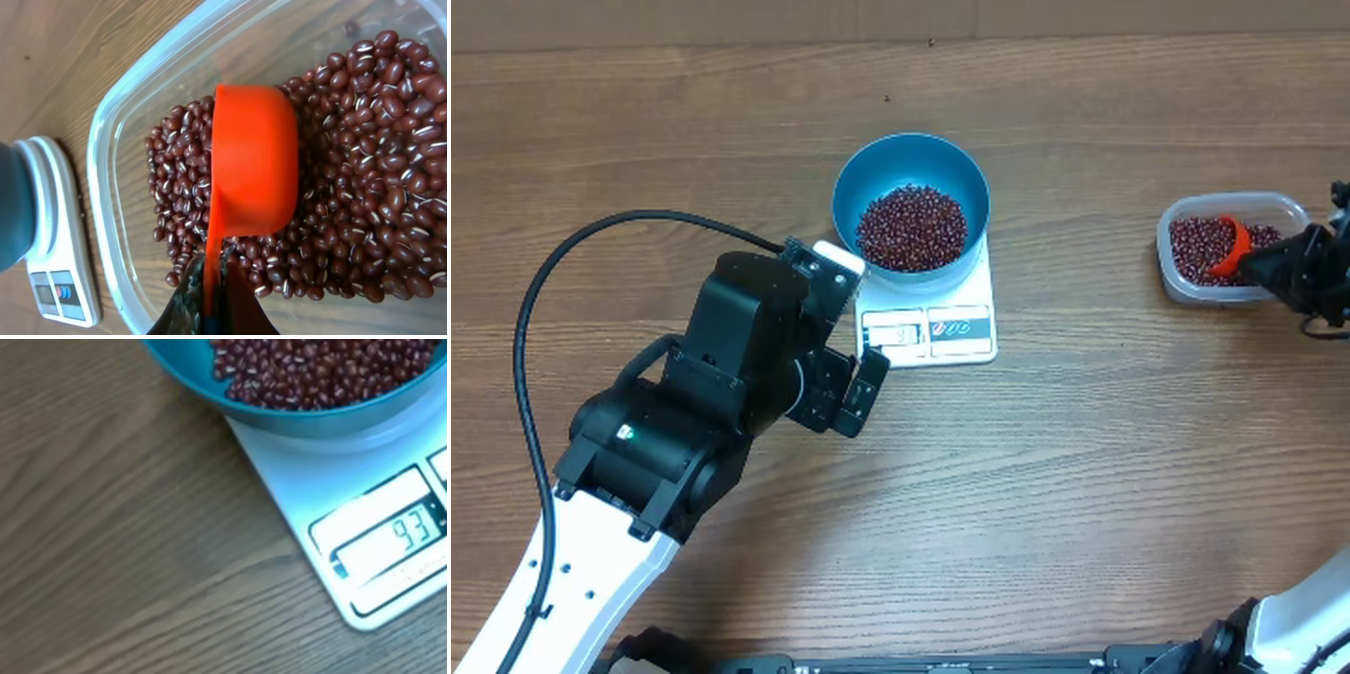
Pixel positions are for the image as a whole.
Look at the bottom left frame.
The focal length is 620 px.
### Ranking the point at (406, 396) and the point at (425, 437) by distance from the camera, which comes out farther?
the point at (425, 437)

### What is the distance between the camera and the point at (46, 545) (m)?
0.376 m

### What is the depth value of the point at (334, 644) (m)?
0.318 m

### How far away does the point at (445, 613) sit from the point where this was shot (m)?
0.307 m

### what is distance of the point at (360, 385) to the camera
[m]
0.308 m

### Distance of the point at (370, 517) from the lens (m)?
0.314 m

